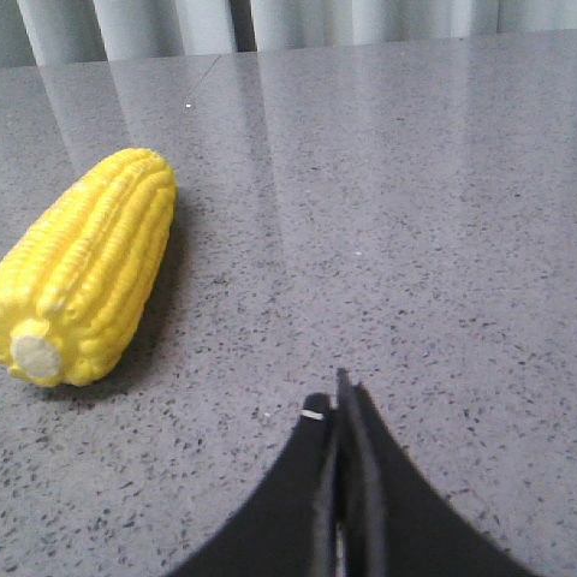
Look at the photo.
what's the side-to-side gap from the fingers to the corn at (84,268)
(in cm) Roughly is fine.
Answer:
9 cm left
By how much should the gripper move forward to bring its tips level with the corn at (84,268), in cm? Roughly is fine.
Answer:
9 cm
